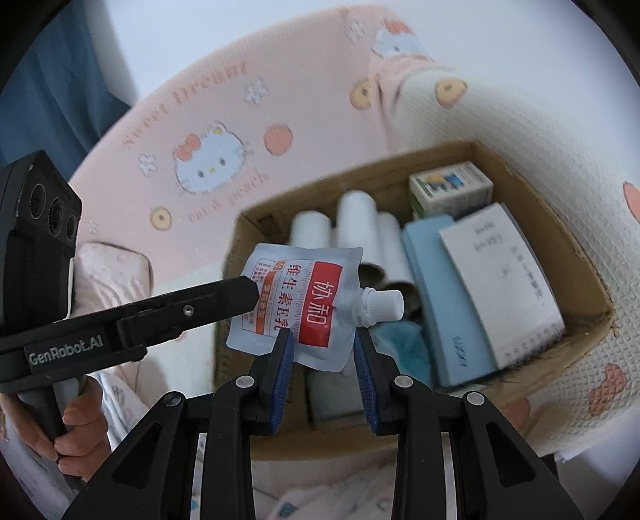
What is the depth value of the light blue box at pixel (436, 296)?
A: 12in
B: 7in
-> B
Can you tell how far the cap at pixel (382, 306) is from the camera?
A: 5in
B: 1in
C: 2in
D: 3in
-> A
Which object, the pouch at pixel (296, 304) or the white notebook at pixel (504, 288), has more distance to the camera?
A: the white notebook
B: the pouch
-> A
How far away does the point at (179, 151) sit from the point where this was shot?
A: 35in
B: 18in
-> B
